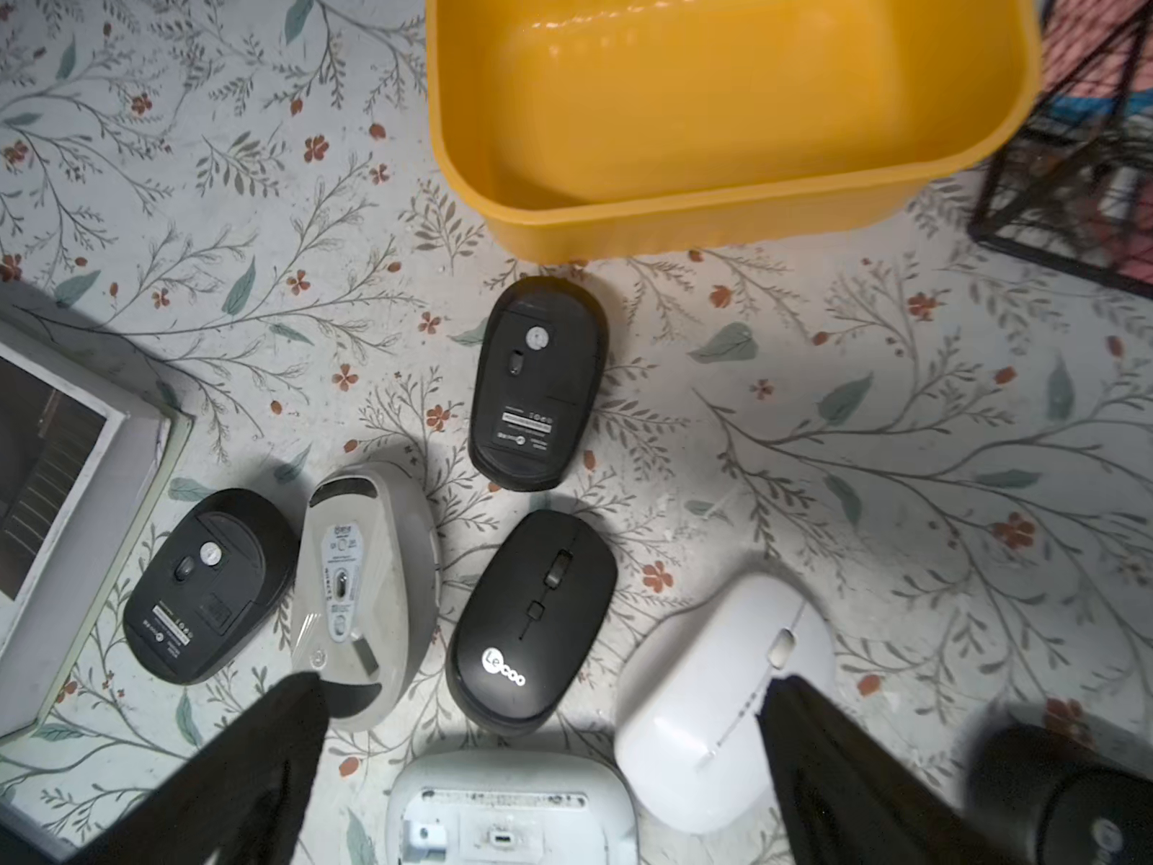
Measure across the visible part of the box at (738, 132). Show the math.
Physical span: about 23.4 cm
Endpoints: (430, 132), (1015, 132)
Apparent span = 1015 - 430 = 585 px
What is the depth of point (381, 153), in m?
0.290
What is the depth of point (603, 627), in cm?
24.0
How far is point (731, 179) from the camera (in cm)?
26.0
